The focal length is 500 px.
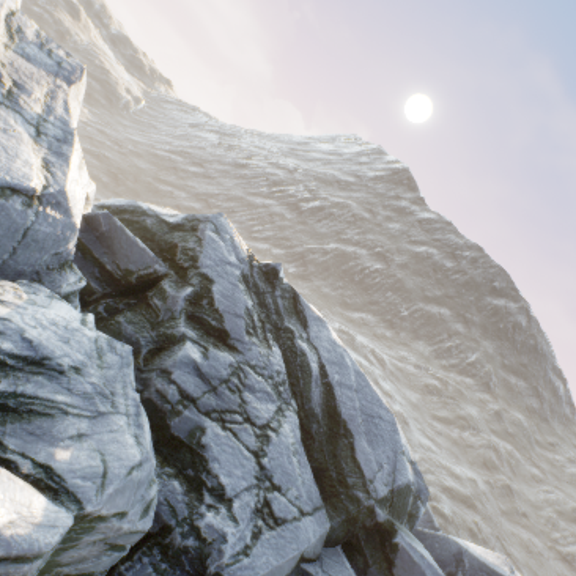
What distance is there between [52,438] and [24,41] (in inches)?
442

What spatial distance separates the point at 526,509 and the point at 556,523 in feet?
14.6

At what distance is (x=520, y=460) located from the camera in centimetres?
6672

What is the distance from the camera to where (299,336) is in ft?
56.7

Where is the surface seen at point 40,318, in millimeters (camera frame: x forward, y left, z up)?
(10080, 4760, -604)

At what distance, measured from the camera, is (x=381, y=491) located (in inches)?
625

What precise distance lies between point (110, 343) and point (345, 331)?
4971cm

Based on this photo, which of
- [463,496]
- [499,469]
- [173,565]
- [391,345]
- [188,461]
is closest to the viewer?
[173,565]

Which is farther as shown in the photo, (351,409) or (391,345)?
(391,345)

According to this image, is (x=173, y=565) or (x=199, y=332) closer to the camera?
(x=173, y=565)

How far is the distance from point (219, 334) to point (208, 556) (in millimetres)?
5983

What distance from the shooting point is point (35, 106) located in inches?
505

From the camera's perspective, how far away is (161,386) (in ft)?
41.5

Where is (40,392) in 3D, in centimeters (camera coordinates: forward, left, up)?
(882, 417, -178)

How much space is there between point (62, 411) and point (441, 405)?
61.1 metres

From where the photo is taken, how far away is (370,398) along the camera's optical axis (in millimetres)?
18244

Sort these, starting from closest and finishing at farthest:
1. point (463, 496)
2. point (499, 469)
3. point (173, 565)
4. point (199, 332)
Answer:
point (173, 565) < point (199, 332) < point (463, 496) < point (499, 469)

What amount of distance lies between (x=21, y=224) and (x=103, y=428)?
4.56 metres

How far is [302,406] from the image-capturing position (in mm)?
16110

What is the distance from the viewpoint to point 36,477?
786 centimetres

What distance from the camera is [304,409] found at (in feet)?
52.8

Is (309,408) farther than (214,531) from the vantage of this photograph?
Yes

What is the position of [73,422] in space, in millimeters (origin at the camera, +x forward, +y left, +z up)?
(8993, 3696, -2344)
